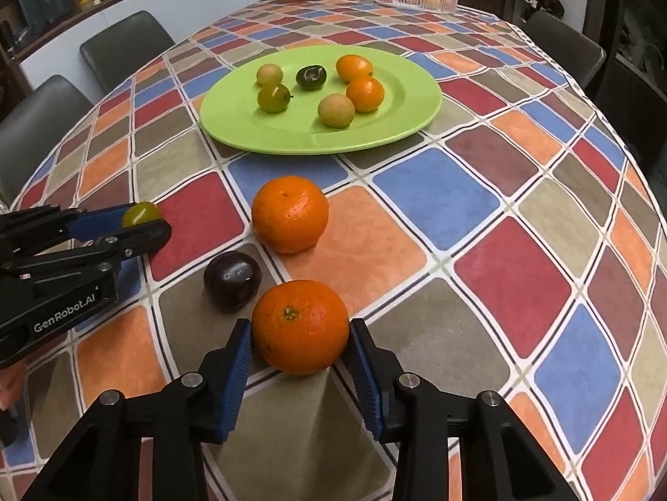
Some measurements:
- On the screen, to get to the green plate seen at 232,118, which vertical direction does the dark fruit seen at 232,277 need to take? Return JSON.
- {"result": "up"}
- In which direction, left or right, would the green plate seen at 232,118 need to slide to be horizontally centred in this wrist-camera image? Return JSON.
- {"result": "right"}
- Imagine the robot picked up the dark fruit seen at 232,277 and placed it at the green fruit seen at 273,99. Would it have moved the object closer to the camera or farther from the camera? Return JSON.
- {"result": "farther"}
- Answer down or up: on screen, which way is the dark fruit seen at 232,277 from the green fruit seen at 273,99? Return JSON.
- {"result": "down"}
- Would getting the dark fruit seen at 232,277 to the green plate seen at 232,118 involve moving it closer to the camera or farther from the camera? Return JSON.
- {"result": "farther"}
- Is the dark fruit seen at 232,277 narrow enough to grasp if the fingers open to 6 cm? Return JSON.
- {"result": true}
